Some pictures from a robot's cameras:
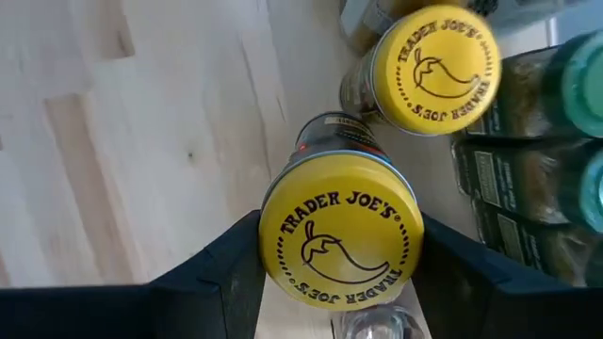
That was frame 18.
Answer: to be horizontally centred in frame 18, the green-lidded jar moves left.
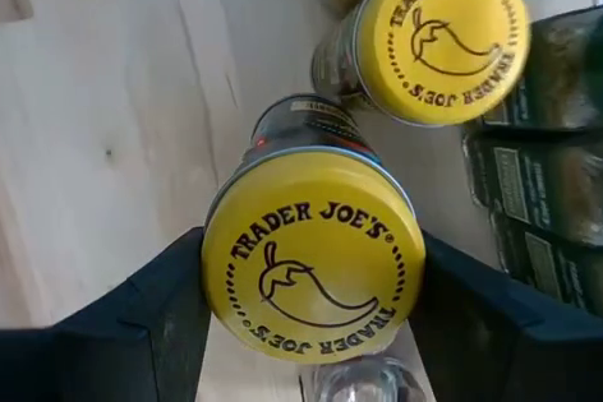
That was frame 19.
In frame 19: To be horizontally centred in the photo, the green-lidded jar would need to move left.
